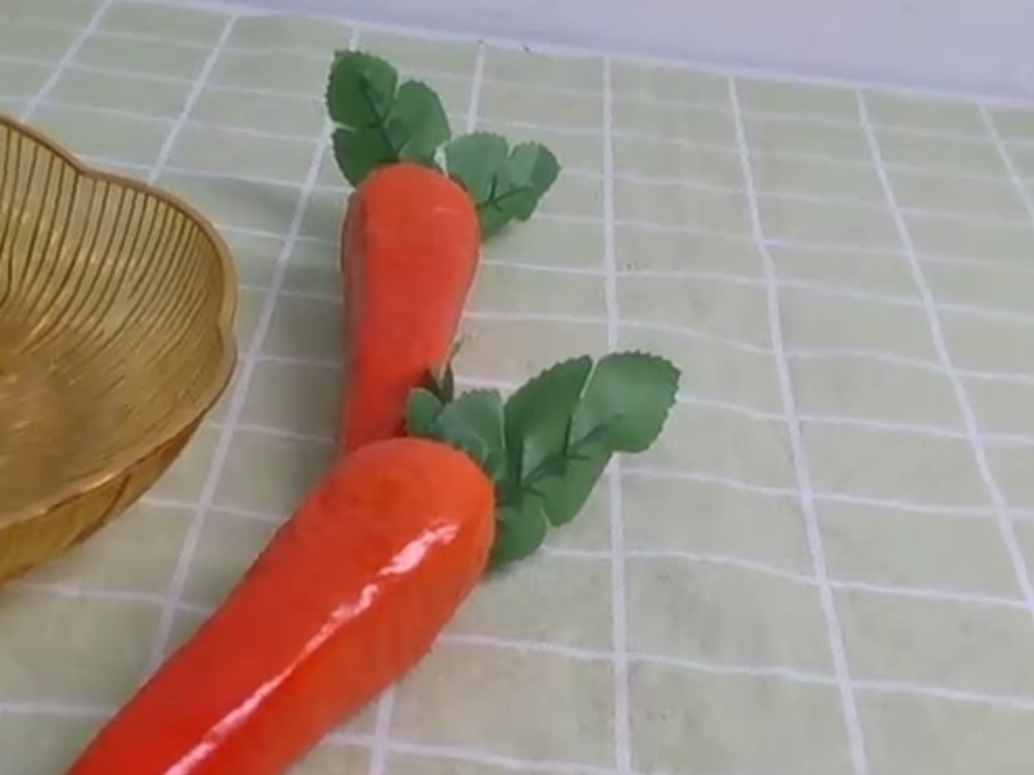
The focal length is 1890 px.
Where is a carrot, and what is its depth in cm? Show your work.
Pixel: (434, 507)
Edges: (258, 556), (382, 688)
Apparent span = sqrt((382 - 258)**2 + (688 - 556)**2) = 181 px
True span ~ 3.6 cm
Distance = focal length * true span / apparent span = 1890 * 3.6 / 181 = 37.6 cm
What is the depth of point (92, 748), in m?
0.338
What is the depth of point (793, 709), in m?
0.398
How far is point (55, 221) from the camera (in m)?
0.483
